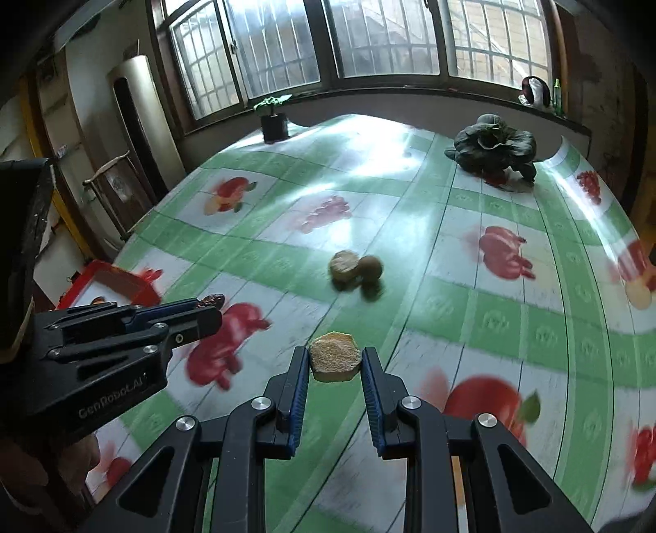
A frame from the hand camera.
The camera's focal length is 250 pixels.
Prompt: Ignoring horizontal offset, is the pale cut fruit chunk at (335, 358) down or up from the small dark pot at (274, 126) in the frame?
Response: down

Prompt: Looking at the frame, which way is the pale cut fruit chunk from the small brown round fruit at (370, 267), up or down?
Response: down

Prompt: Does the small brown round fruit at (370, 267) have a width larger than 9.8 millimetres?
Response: yep

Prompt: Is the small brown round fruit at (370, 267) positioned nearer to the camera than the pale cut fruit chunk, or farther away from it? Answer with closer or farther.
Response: farther

